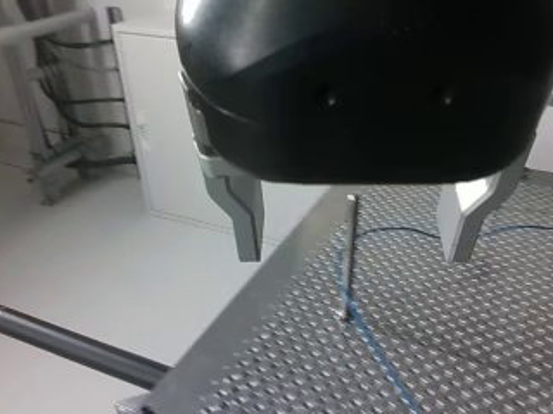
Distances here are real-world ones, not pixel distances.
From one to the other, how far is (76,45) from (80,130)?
1.190 feet

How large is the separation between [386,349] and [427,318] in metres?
0.07

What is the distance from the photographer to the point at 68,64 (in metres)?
2.17

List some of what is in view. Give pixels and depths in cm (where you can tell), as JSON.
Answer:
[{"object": "upright post", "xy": [349, 259], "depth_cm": 53.9}, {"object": "cable", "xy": [375, 344]}]

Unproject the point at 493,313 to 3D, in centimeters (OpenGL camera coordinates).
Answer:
(24.6, -12.1, -57.8)

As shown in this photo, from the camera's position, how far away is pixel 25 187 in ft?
7.65

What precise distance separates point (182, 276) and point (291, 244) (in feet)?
3.59

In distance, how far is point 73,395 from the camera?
4.537 feet

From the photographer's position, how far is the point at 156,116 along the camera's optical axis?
1.82m

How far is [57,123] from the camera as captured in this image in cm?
230.7

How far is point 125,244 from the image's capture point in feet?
6.28

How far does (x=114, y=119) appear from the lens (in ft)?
7.23

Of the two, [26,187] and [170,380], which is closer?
[170,380]

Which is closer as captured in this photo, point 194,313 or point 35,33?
point 194,313

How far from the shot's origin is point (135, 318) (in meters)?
1.58

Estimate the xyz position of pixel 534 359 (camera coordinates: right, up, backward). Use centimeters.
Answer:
(26.4, -15.6, -51.6)

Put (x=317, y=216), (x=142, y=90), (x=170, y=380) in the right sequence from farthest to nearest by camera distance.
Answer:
(x=142, y=90)
(x=317, y=216)
(x=170, y=380)

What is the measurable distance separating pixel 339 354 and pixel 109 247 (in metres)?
1.51
